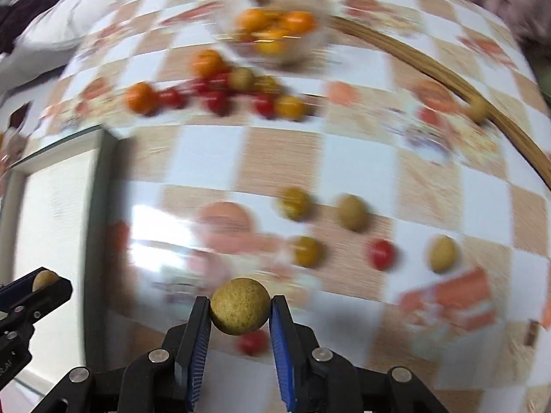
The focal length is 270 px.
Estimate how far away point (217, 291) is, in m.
0.115
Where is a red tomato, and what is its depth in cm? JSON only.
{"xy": [381, 251], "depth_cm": 16.2}
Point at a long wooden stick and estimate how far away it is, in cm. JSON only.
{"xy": [394, 47], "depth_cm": 19.2}
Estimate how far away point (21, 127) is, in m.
1.329
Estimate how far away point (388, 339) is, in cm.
16.4
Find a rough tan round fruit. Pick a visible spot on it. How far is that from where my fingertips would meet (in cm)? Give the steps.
Where the fingertips would meet: pixel (240, 311), depth ≈ 12.9 cm
Rough tan round fruit: pixel (241, 305), depth ≈ 10.7 cm
Ahead = object depth − fingertip depth = 10.7 − 12.9 = -2.2 cm
Right of the fingertips ≈ 0.0 cm
Down from the fingertips ≈ -0.9 cm
Straight-line distance = √(ahead² + right² + down²) = √((-2.2)² + 0.0² + (-0.9)²) = 2.4 cm
